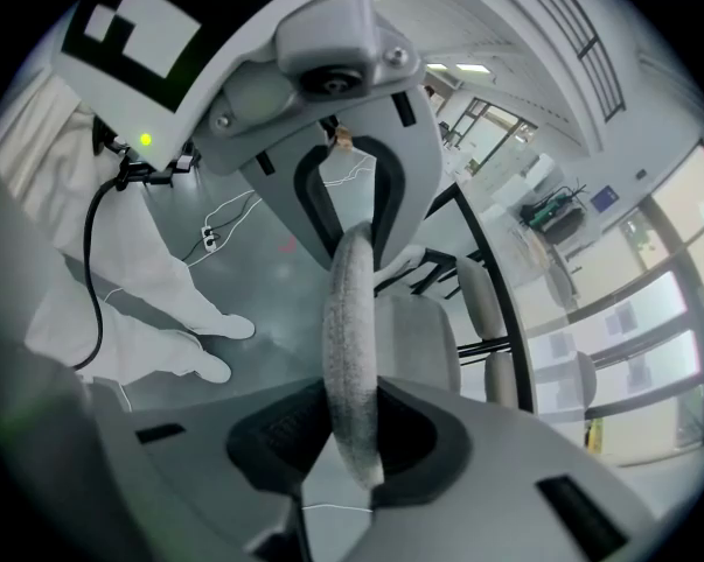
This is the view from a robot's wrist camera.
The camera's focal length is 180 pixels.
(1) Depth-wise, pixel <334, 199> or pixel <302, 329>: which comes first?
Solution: pixel <302, 329>
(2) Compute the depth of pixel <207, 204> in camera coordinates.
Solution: 0.9 m
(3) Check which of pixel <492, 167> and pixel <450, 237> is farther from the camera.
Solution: pixel <492, 167>
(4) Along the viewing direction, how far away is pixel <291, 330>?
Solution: 0.8 m
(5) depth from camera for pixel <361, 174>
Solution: 1.7 m
